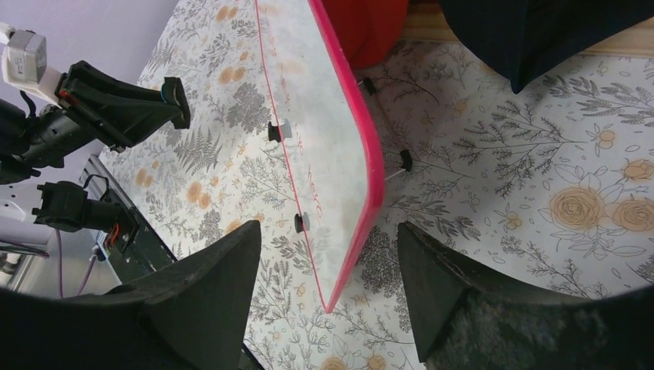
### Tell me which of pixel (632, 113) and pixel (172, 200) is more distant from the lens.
Pixel (172, 200)

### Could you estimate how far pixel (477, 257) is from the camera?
0.330 m

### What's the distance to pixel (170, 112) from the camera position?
0.444 m

